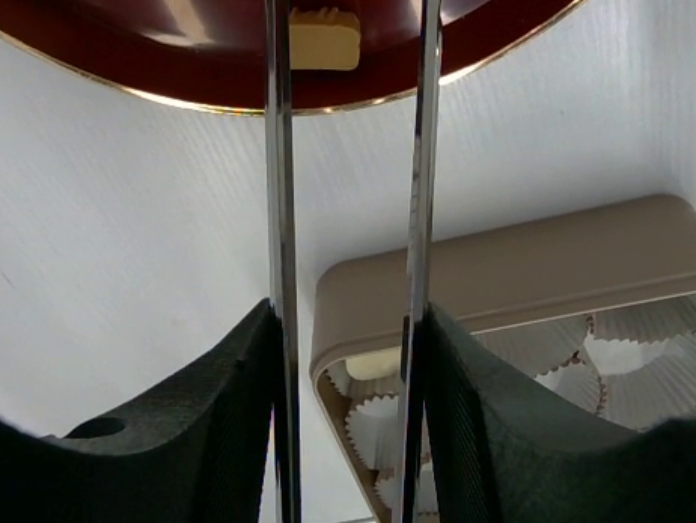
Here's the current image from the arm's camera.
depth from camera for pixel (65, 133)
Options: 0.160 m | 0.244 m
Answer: 0.244 m
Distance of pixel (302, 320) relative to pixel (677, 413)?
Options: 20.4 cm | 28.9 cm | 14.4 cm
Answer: 20.4 cm
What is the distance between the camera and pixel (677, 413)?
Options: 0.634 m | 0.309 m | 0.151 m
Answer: 0.309 m
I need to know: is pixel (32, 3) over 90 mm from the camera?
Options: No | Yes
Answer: Yes
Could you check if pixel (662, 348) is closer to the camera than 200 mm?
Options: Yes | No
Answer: No
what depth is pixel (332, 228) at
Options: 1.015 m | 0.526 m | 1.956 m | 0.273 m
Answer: 0.273 m
